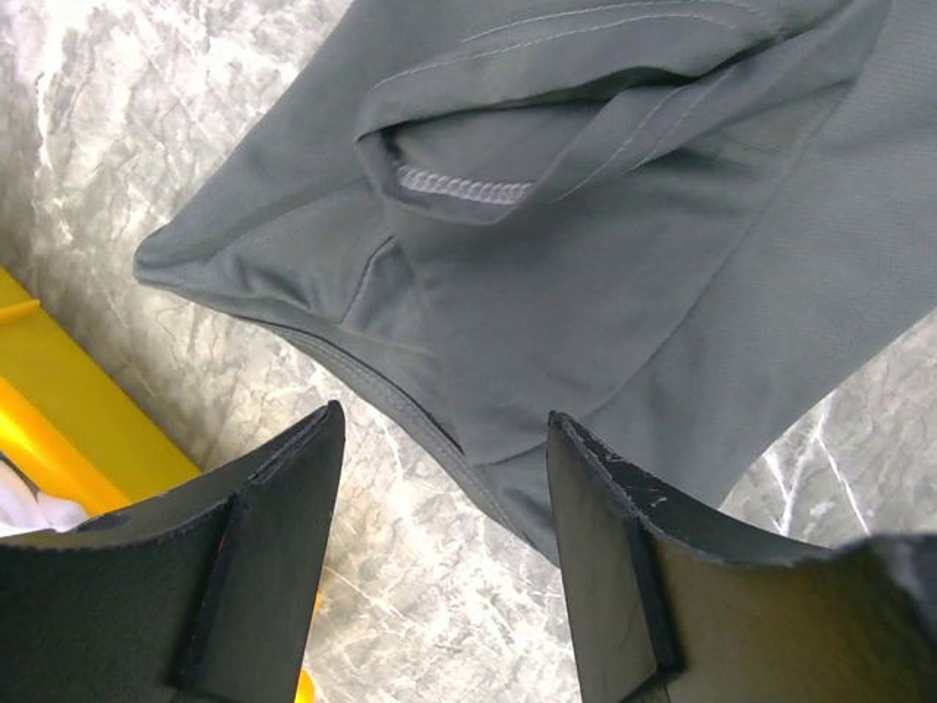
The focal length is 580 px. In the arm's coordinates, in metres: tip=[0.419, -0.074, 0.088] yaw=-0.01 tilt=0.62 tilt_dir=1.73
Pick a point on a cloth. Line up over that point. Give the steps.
Cloth: at (646, 218)
Spot straight below the gripper: (472, 357)
Gap right in the picture ≈ 0.057 m
Gap up in the picture ≈ 0.051 m
Picture right, in the arm's axes = (cos(yaw), sin(yaw)) = (cos(-0.01), sin(-0.01)) = (1.000, -0.010)
Picture up, in the arm's axes = (-sin(yaw), cos(yaw)) = (0.010, 1.000)
Move = gap right × picture right + gap up × picture up = 0.057 × (1.000, -0.010) + 0.051 × (0.010, 1.000) = (0.058, 0.050) m
Target = tip + move = (0.419, -0.074) + (0.058, 0.050) = (0.477, -0.024) m
Distance to move = √(0.058² + 0.050²) = 0.077 m
Lined up already (within 0.02 m)? 0.077 ≥ 0.02, so no
